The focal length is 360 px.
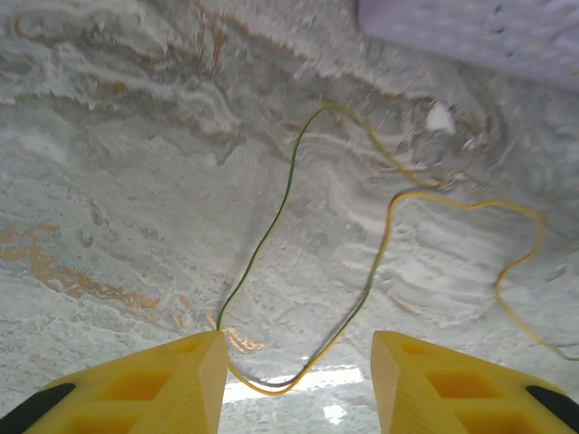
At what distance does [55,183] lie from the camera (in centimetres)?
13.8

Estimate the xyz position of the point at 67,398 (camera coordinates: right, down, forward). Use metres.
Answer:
(-0.039, 0.031, 0.060)

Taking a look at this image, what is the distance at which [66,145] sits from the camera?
139mm

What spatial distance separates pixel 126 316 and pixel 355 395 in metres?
0.12

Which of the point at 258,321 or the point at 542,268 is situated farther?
the point at 542,268

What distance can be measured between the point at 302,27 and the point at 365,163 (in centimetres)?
7.6

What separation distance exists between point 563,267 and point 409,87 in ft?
0.59

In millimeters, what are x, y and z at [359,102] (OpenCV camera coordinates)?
(35, -62, 190)

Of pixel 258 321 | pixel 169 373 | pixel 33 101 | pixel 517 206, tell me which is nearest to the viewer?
pixel 169 373

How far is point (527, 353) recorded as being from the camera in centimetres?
24.2

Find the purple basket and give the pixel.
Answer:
[470, 36]

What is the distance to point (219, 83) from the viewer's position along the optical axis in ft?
0.53

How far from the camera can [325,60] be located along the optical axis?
0.596 feet

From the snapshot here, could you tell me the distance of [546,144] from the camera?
0.813 ft

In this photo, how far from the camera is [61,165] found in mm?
138

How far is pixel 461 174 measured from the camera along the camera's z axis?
0.22 meters

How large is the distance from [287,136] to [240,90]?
31mm

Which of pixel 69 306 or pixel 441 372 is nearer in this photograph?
pixel 441 372
